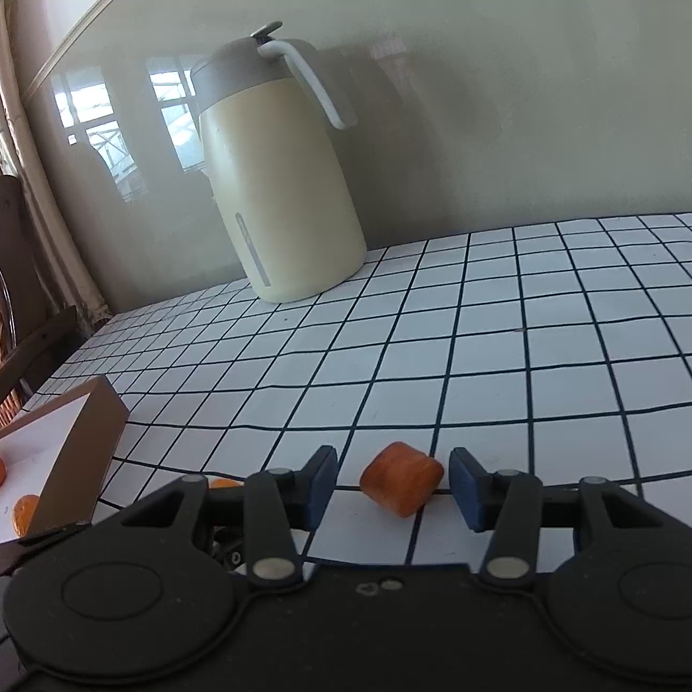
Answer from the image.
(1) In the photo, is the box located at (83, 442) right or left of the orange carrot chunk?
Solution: left
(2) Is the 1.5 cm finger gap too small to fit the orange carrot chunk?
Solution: yes
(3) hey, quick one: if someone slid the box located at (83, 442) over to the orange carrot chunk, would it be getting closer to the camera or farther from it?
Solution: closer
